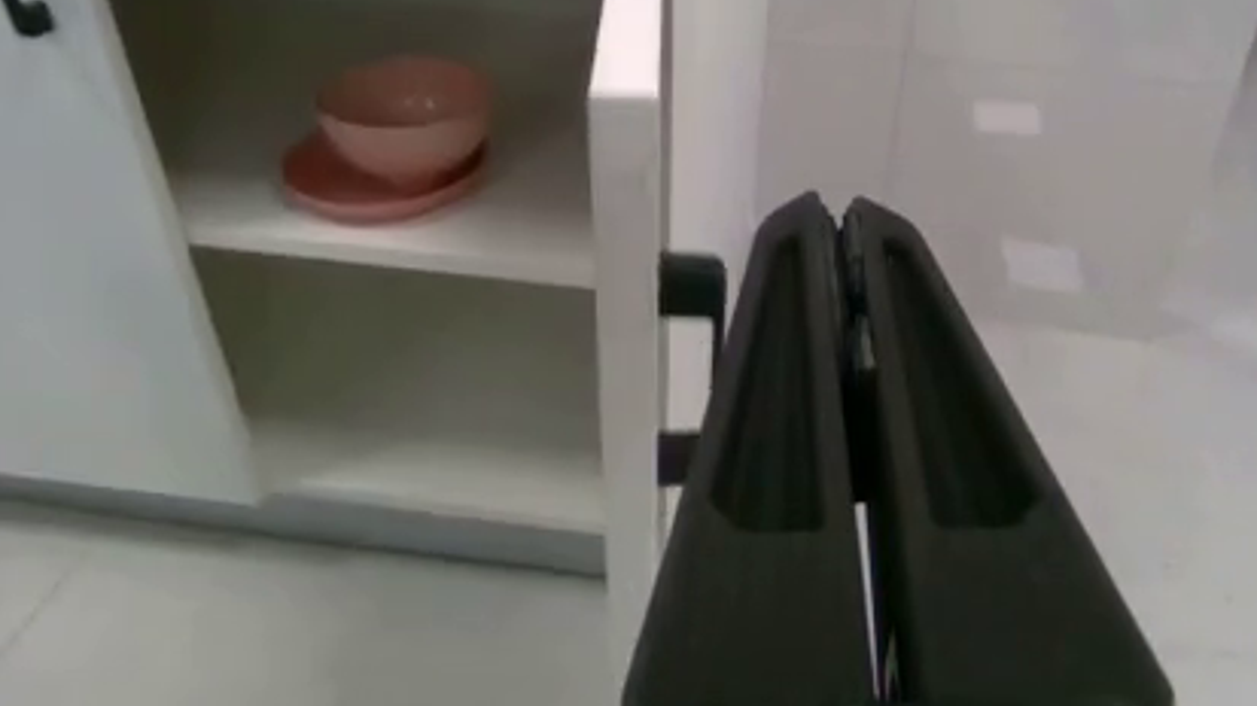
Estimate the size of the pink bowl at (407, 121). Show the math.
Real span ≈ 12.2 cm
Edge pixels: (321, 121), (485, 121)
Span in the image = 485 − 321 = 164 px
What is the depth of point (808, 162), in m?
1.311
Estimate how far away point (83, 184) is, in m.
0.707
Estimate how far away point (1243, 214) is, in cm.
151.3
